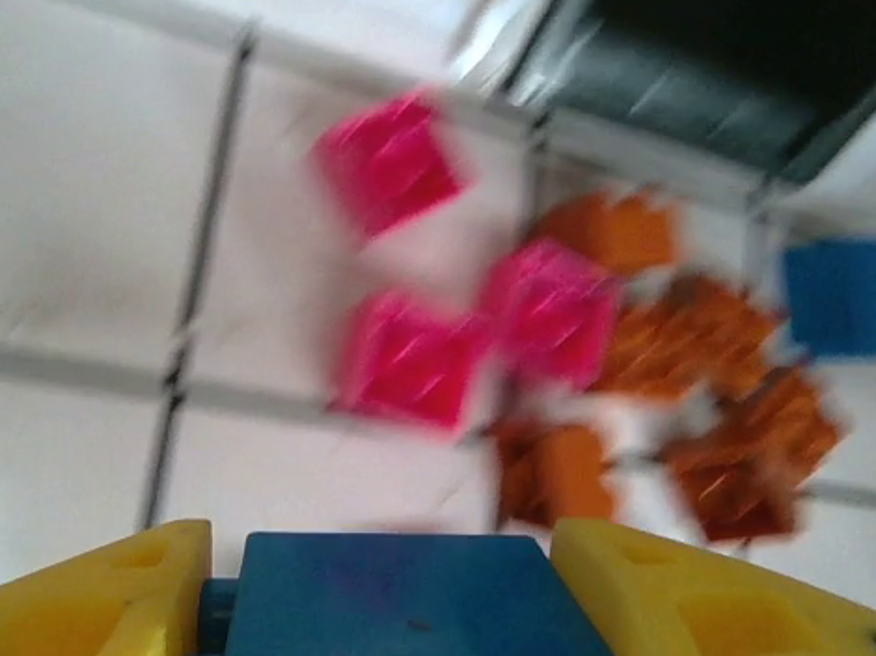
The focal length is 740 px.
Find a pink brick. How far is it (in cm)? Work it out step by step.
Position in the image: (550, 302)
Endpoints: (527, 378), (565, 249)
Span in pixels = sqrt((565 - 527)^2 + (378 - 249)^2) = 134 px
Actual span: about 4.1 cm
Distance = focal length * actual span / span in pixels = 740 * 4.1 / 134 = 22.6 cm
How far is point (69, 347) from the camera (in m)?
0.183
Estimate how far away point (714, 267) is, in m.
0.267
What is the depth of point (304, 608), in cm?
7.6
